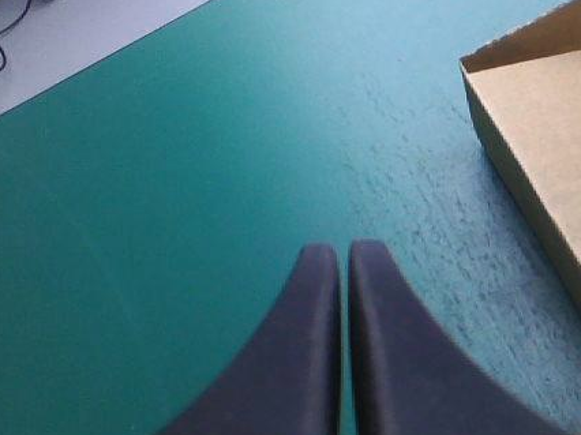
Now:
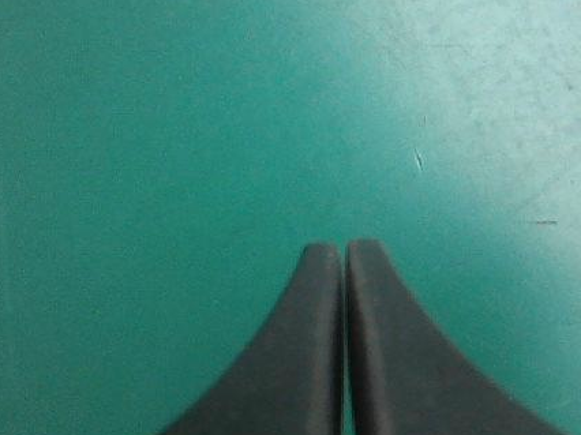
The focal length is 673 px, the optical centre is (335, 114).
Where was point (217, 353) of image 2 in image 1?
out of view
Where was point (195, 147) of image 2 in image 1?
out of view
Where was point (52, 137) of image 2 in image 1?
out of view
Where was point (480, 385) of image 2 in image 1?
on the gripper
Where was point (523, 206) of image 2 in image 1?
out of view
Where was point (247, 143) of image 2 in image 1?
out of view
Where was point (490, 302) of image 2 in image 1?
out of view
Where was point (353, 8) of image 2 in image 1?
out of view
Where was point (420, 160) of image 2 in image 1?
out of view
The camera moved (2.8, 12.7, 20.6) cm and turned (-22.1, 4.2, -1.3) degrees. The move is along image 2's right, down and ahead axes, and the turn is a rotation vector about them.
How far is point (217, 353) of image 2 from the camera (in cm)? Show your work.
Same point in image 1: out of view, so can't triangulate
Depth by eye ≈ 27.4 cm
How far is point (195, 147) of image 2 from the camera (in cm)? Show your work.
Same point in image 1: out of view, so can't triangulate
Depth by eye ≈ 28.7 cm
